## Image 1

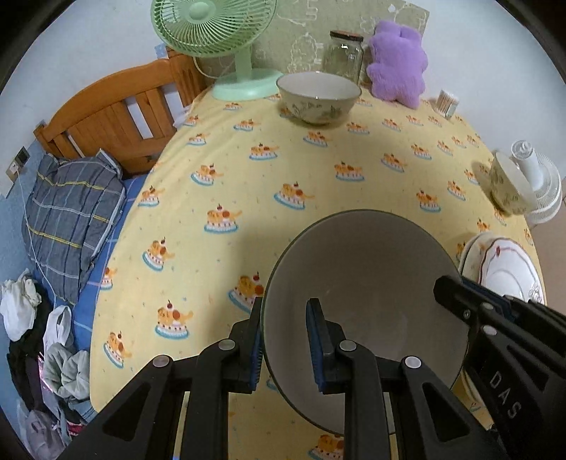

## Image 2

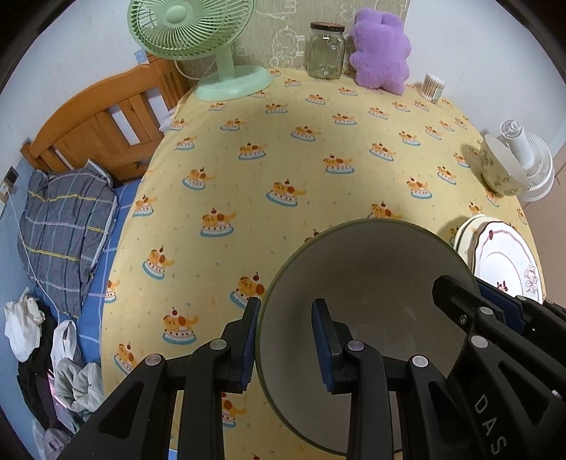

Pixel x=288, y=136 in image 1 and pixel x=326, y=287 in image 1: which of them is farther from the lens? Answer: Pixel x=288, y=136 in image 1, it's more distant.
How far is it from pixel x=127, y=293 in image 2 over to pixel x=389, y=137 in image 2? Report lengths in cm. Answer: Looks like 42.6 cm.
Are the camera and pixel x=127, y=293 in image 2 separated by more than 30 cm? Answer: no
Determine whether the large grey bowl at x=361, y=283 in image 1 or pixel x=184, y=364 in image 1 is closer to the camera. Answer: It looks like pixel x=184, y=364 in image 1 is nearer.
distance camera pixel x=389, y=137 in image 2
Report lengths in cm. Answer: Looks like 28.9 cm.
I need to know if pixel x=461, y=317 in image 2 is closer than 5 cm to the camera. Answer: no
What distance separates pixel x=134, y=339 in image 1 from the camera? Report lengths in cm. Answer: Roughly 16.7 cm from the viewpoint.
